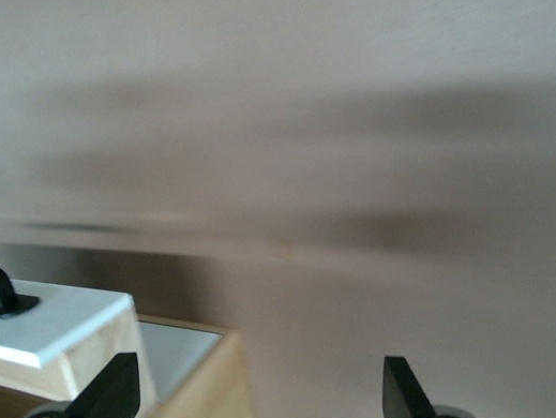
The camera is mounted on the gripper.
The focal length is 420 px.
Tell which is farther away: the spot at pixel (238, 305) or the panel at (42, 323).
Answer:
The spot at pixel (238, 305), by depth.
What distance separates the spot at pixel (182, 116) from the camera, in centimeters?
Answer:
Its depth is about 37.8 cm.
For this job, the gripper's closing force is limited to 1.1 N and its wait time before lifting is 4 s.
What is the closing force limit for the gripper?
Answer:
The closing force is limited to 1.1 N.
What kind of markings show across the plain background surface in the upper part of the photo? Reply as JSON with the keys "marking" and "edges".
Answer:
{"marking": "dark shadow bands", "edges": "soft and blurry"}
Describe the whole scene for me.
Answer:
A plain beige-grey surface with soft shadows fills most of the view. At the lower left is a light wooden structure with pale, smooth panels and a black fitting on top. Two dark gripper fingers reach in from the bottom edge.
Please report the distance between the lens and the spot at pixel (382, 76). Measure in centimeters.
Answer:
Its depth is about 29.8 cm.
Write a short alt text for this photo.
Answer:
A robot gripper's view of a pale-topped wooden structure beside a shadowed, plain surface.
